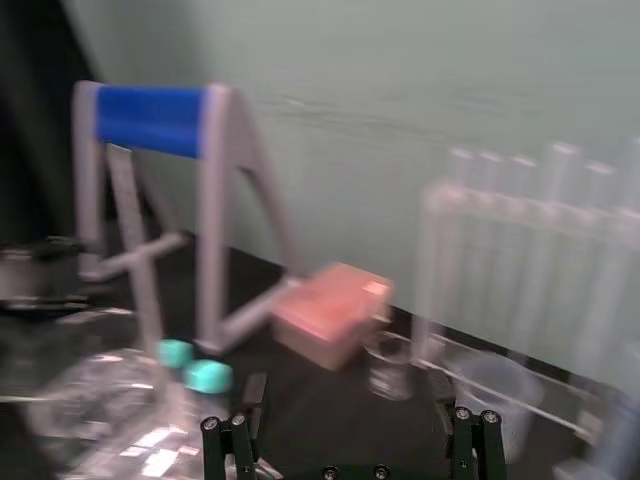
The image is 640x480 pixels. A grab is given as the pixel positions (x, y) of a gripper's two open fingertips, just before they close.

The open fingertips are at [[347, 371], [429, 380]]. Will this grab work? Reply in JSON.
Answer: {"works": true}

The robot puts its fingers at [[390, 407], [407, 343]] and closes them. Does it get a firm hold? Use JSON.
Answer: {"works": false, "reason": "blocked"}

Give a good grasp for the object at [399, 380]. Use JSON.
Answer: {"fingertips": [[355, 368], [422, 375]]}

